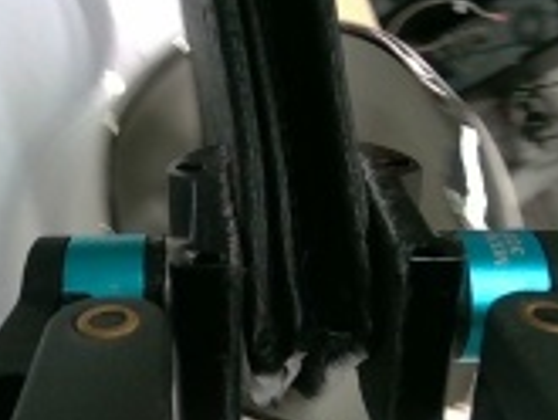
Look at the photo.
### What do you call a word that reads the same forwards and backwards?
A word that reads the same in both directions is called a palindrome.

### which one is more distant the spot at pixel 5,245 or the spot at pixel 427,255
The spot at pixel 5,245.

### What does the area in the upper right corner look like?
Dark, cluttered and blurry

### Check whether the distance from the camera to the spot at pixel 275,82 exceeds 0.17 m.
No.

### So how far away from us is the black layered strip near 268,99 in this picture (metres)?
0.088 m.

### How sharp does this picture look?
Soft and slightly blurry

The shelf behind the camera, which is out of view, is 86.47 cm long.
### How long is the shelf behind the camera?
The shelf behind the camera is 86.47 cm long.

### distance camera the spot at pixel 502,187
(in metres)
0.213 m.

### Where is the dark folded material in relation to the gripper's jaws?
The dark folded material is between the two black jaws of the gripper.

